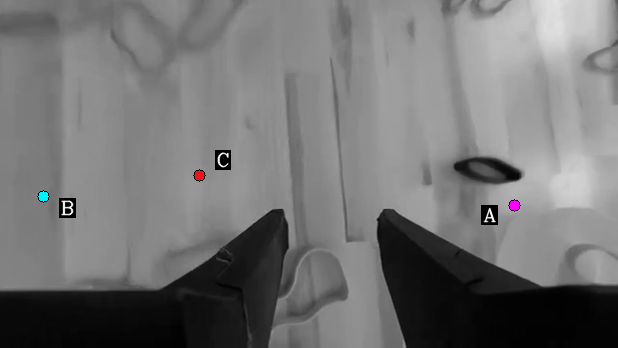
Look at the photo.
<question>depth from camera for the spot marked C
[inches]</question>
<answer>10.2 inches.</answer>
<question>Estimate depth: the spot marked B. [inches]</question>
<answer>9.4 inches.</answer>
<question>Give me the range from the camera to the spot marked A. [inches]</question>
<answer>12.0 inches.</answer>
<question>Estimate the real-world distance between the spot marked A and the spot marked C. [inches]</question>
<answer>11.8 inches.</answer>
